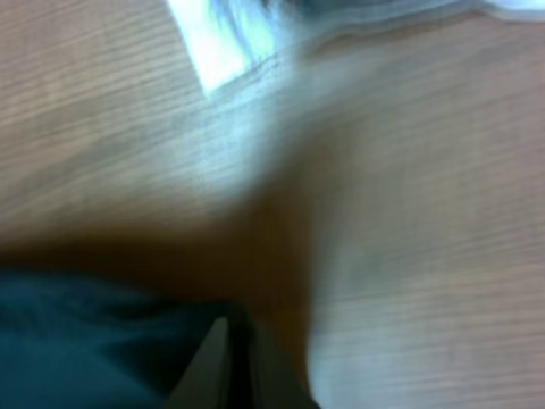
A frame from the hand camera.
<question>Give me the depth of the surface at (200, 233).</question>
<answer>Roughly 0.205 meters.</answer>
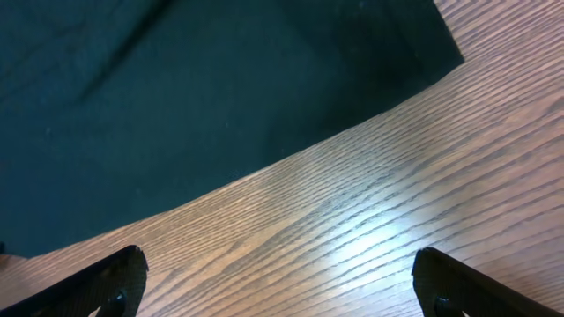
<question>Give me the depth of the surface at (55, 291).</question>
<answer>Roughly 0.062 meters.</answer>
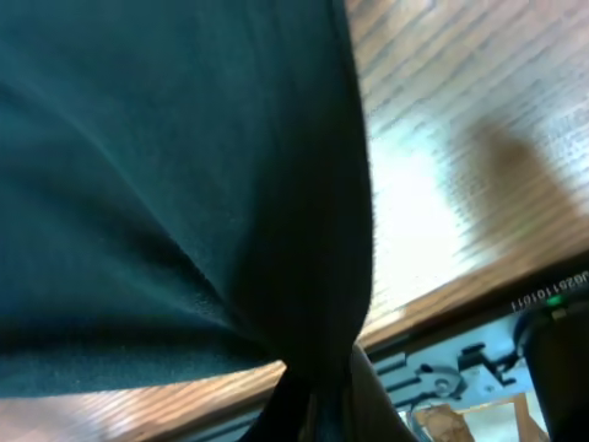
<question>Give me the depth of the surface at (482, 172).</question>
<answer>Roughly 0.207 meters.</answer>
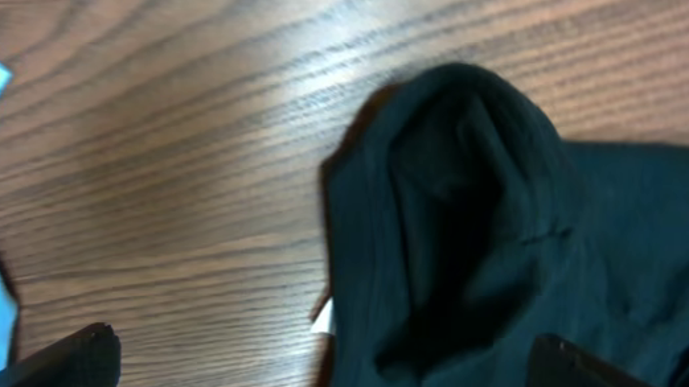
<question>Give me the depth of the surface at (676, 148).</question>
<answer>Roughly 0.250 meters.</answer>
